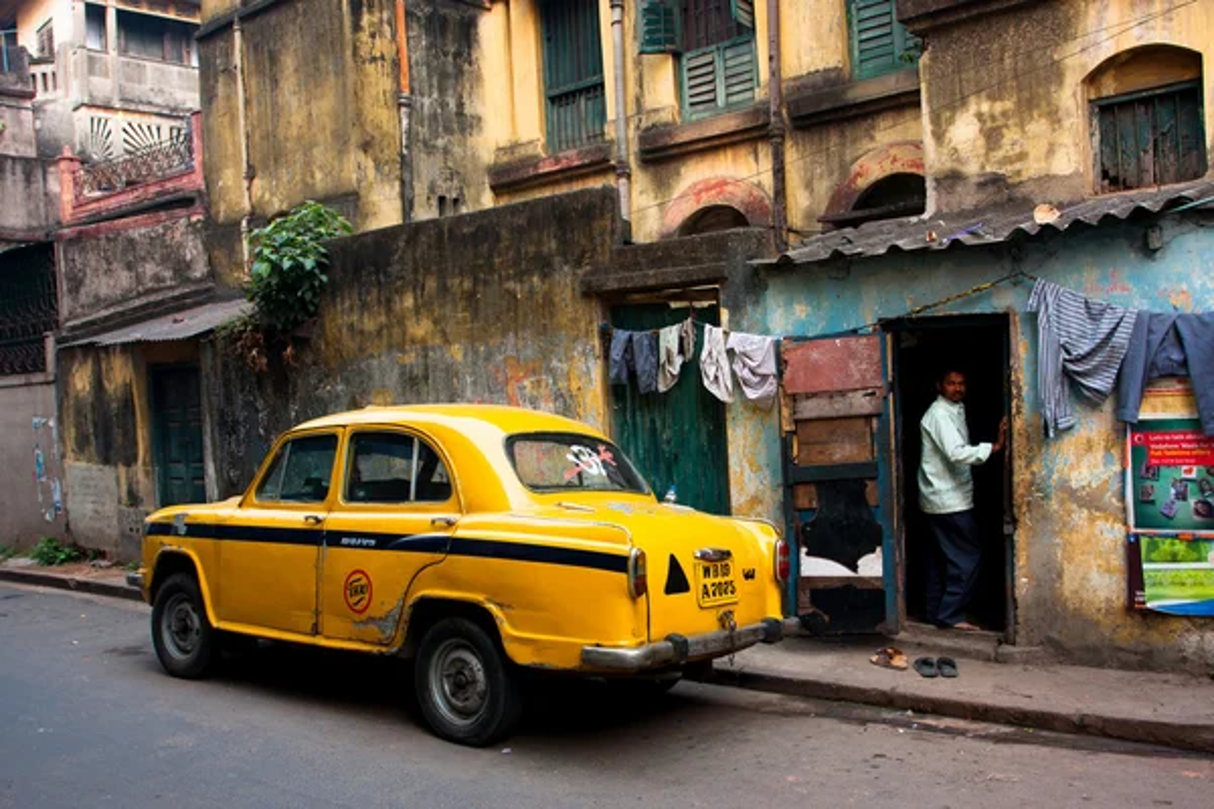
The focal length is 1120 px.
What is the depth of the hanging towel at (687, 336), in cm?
921.1
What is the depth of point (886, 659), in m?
7.666
